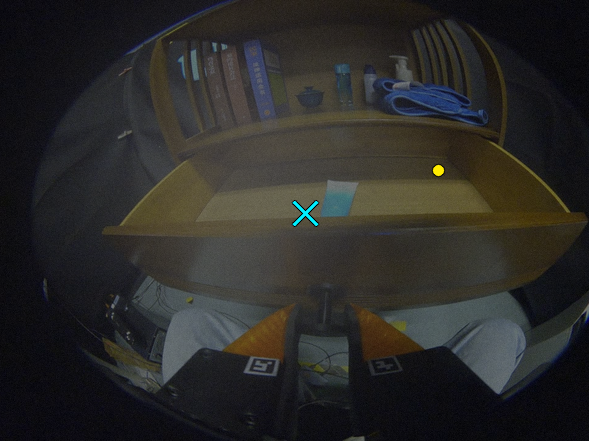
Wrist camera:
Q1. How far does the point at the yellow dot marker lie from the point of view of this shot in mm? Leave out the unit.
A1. 298

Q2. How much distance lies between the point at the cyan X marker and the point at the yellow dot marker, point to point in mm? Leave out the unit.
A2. 273

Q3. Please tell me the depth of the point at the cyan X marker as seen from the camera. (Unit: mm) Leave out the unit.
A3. 284

